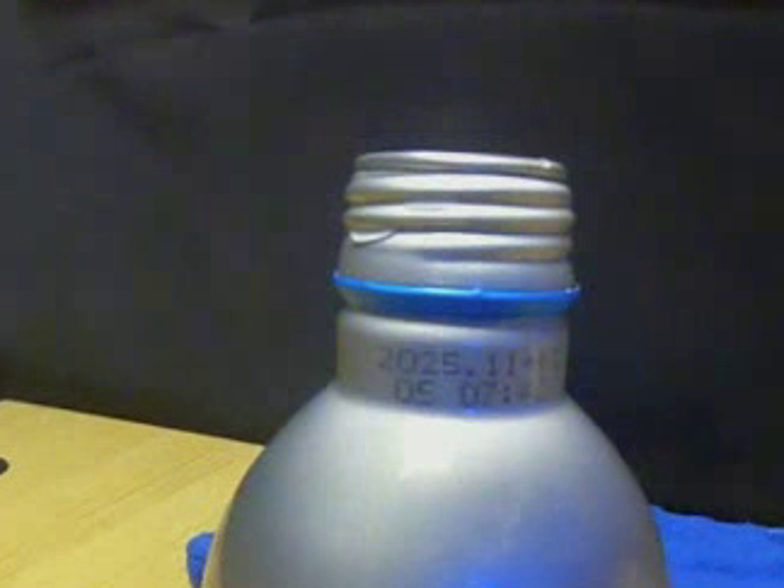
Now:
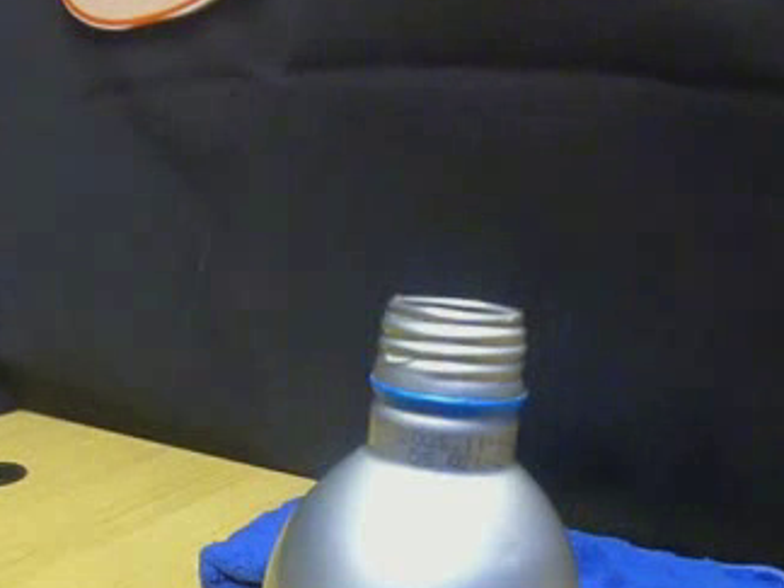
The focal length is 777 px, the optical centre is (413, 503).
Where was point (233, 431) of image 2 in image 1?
[225, 407]
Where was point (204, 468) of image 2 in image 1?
[197, 448]
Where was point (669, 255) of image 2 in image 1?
[689, 191]
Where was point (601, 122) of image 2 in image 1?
[603, 49]
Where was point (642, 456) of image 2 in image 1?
[672, 413]
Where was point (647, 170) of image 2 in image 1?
[658, 99]
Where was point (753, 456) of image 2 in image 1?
out of view
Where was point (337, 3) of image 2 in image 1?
out of view
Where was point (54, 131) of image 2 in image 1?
[15, 105]
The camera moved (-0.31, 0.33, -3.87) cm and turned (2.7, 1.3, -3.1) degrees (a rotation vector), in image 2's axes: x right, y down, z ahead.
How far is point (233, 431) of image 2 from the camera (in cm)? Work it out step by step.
Same point in image 1: (225, 407)
Lens distortion: too large to triangulate
Depth ≈ 53.2 cm
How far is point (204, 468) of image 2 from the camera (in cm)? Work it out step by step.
Same point in image 1: (197, 448)
Lens distortion: too large to triangulate
Depth ≈ 51.5 cm
